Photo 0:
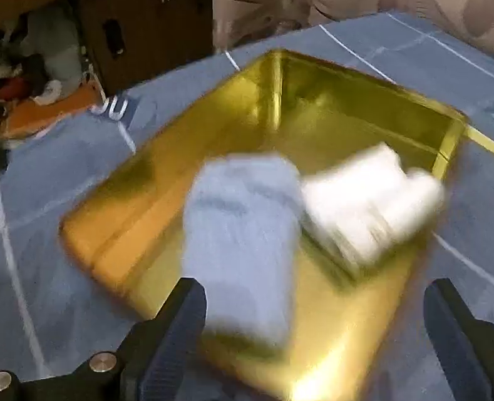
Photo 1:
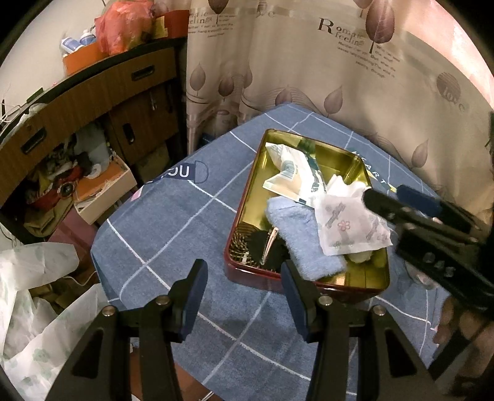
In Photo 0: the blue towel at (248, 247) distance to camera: 20.1 cm
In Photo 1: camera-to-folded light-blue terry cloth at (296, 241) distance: 19.0 cm
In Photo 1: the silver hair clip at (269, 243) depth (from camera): 18.9 cm
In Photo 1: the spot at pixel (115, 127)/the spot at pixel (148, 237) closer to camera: the spot at pixel (148, 237)
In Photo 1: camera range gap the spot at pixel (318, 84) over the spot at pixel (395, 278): 20.5 cm
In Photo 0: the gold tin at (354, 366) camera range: 18.7 cm
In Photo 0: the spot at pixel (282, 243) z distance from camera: 20.8 cm
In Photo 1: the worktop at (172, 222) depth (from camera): 22.6 cm
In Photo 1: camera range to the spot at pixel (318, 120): 43.2 cm
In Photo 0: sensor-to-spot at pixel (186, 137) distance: 26.4 cm
